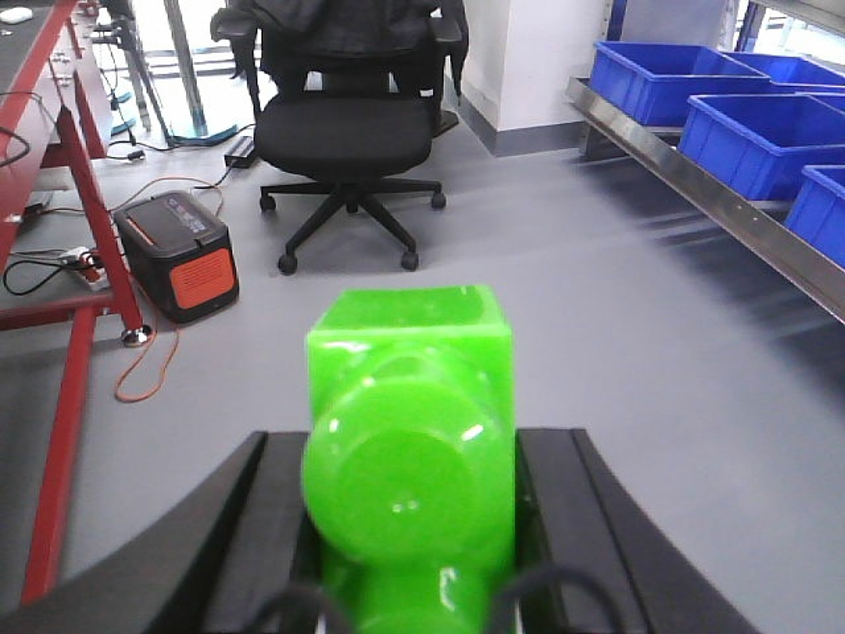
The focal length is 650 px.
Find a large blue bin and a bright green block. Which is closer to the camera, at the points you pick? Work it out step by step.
Large blue bin: pixel (650, 79), depth: about 193.5 cm
Bright green block: pixel (409, 462), depth: about 8.8 cm
Depths: 8.8 < 193.5
Answer: bright green block
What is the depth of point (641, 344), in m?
1.753
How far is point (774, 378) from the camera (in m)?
1.658
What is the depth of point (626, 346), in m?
1.743
